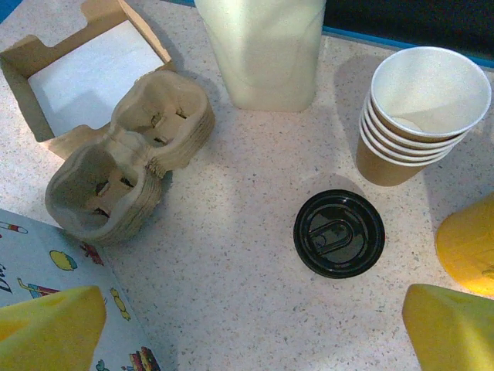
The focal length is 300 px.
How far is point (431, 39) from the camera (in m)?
0.43
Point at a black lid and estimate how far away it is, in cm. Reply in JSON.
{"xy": [338, 229], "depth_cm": 32.1}
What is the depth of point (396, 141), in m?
0.25
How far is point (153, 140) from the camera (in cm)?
37.7
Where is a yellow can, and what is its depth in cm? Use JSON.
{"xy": [465, 235], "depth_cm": 27.1}
